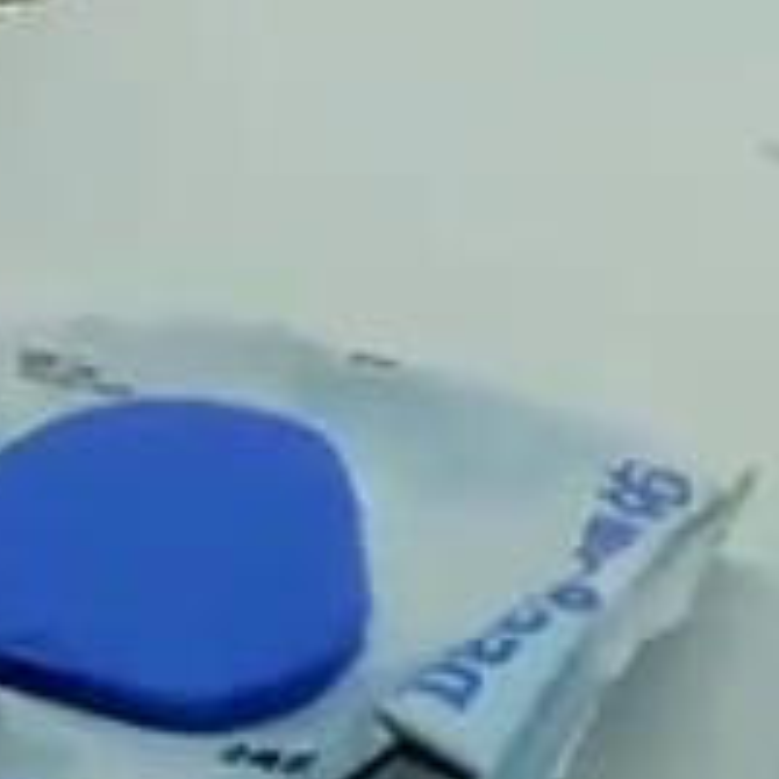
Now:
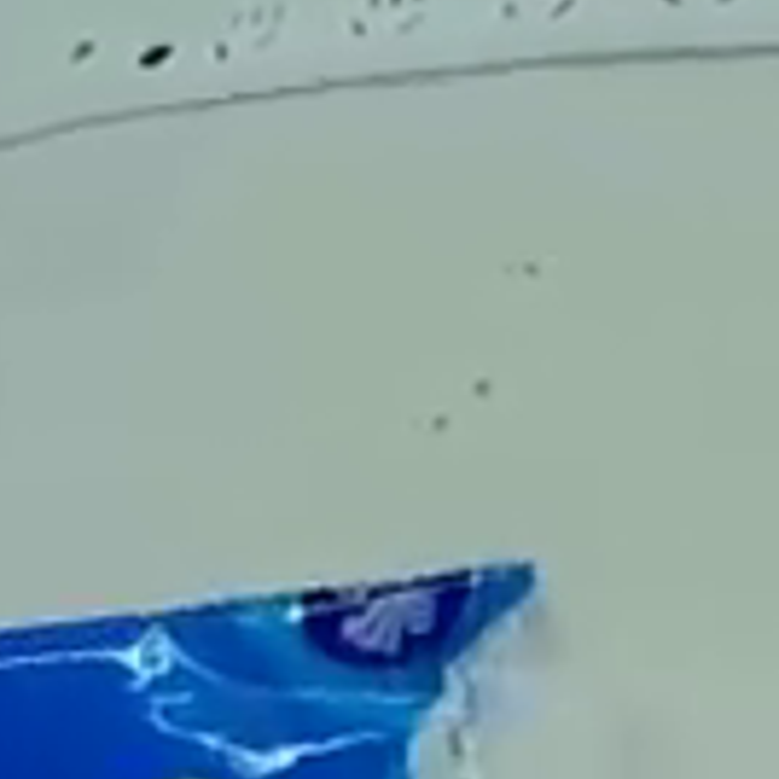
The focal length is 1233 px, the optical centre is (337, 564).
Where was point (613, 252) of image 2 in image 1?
out of view
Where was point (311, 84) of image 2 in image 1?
out of view
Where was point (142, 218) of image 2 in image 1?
out of view
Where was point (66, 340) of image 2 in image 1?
out of view
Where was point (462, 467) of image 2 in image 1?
out of view
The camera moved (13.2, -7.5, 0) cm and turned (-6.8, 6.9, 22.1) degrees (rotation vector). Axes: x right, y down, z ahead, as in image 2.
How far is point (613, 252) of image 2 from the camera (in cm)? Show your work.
Same point in image 1: out of view, so can't triangulate
Depth ≈ 23.7 cm
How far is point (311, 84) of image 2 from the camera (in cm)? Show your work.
Same point in image 1: out of view, so can't triangulate
Depth ≈ 30.6 cm
